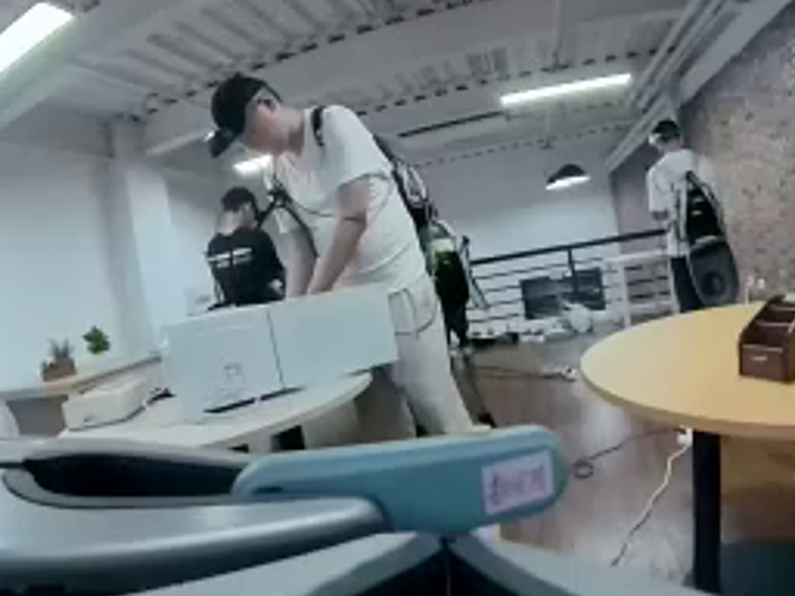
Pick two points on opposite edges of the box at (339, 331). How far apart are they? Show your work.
Real size ~ 34.5 cm
Edge pixels: (278, 347), (389, 319)
Size in pixels = sqrt((389 - 278)**2 + (347 - 319)**2) = 114 px
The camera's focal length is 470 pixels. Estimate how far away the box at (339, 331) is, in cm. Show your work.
Depth = focal length * real size / size in pixels = 470 * 34.5 / 114 = 142.2 cm
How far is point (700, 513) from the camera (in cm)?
116.1
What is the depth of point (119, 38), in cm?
224.6
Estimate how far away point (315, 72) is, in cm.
362.8
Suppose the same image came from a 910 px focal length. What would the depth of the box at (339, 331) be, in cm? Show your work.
Depth = focal length * real size / size in pixels = 910 * 34.5 / 114 = 275.4 cm
